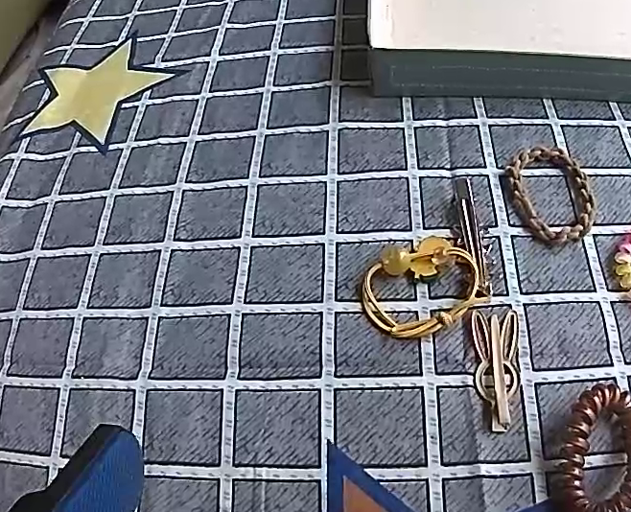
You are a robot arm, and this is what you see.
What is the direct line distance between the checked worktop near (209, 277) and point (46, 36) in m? Best guess: 1.312m.
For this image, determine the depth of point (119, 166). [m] Around 0.345m.
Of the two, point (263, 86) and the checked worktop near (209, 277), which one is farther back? That's point (263, 86).
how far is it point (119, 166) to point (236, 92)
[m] roughly 0.088m
